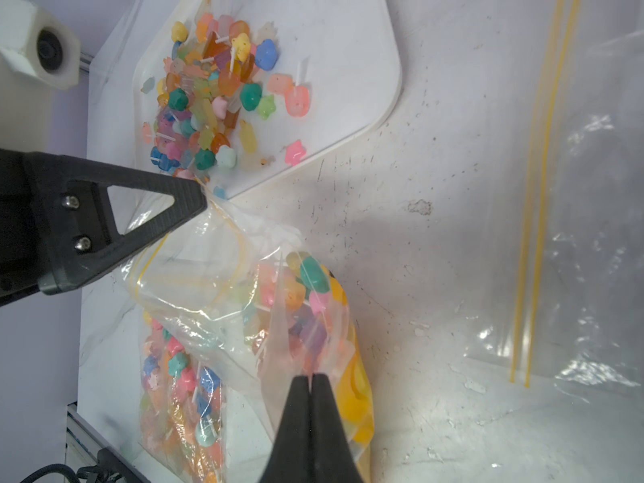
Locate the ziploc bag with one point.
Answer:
(194,268)

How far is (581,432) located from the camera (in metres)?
0.132

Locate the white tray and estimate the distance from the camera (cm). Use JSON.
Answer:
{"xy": [343, 63], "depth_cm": 20.6}

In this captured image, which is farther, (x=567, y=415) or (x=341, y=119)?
(x=341, y=119)

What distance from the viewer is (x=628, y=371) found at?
0.411 feet

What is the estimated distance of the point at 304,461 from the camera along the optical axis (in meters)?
0.062

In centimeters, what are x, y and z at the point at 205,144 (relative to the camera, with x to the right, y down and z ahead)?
(-12.6, -9.7, 28.2)

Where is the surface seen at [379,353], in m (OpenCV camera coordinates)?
(0.038, 0.070, 0.185)

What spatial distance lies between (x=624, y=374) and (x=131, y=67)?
25.63 inches

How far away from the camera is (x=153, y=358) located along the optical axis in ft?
1.071

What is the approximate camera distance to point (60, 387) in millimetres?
532

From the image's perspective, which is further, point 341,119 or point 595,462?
point 341,119

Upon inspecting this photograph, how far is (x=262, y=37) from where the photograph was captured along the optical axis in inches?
9.82

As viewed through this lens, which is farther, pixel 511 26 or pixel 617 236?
pixel 511 26

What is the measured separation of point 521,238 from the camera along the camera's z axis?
14.6 cm

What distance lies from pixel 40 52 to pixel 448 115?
0.746 ft

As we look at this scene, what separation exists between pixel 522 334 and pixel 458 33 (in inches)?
6.49

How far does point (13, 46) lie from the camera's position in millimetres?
119
